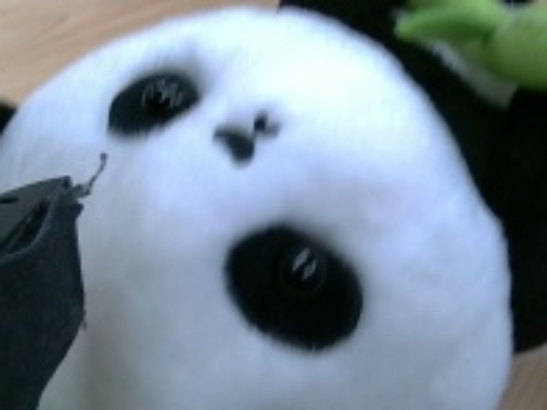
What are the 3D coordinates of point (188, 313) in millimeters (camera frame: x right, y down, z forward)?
(-13, 17, 95)

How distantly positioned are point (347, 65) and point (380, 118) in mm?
25

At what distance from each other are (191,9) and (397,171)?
264mm

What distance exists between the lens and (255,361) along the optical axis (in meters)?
0.096

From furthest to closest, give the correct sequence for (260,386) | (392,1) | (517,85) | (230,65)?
1. (392,1)
2. (517,85)
3. (230,65)
4. (260,386)

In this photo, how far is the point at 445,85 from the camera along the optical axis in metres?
0.165

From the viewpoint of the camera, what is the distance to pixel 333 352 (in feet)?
0.328

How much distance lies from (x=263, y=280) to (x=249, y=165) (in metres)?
0.019

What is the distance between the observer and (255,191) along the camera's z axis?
96mm

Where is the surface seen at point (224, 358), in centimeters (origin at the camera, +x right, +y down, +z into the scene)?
(-0.8, 2.4, 9.6)

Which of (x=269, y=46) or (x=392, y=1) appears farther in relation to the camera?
(x=392, y=1)

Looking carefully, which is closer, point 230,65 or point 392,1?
point 230,65

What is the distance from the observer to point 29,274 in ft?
0.252

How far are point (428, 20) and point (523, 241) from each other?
0.202 ft

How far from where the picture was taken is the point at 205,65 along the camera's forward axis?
0.129m

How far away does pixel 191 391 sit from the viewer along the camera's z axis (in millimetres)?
96

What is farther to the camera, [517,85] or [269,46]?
[517,85]

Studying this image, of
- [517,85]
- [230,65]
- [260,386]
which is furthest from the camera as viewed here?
[517,85]

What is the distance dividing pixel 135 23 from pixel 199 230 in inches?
9.65

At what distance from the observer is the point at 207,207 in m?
0.096

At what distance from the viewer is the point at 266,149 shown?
98 millimetres

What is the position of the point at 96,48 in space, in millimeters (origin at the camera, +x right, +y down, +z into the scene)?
(-86, -75, 291)

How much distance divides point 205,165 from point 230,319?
0.98 inches
